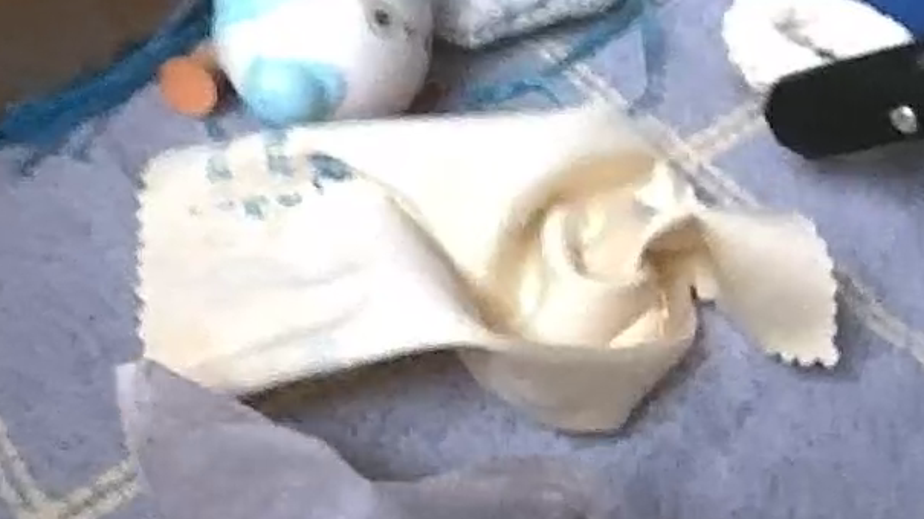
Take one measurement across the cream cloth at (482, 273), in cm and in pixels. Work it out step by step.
Physical size ≈ 12.1 cm
Edge pixels: (139, 285), (829, 262)
Apparent size = √((829 - 139)² + (285 - 262)²) = 690 px
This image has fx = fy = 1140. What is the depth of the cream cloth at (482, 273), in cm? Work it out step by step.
Distance = focal length · physical size / apparent size = 1140 · 12.1 / 690 = 20.0 cm
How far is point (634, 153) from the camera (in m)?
0.206
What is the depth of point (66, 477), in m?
0.189
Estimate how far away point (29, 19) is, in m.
0.228
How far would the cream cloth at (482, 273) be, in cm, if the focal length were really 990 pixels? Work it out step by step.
Distance = focal length · physical size / apparent size = 990 · 12.1 / 690 = 17.4 cm
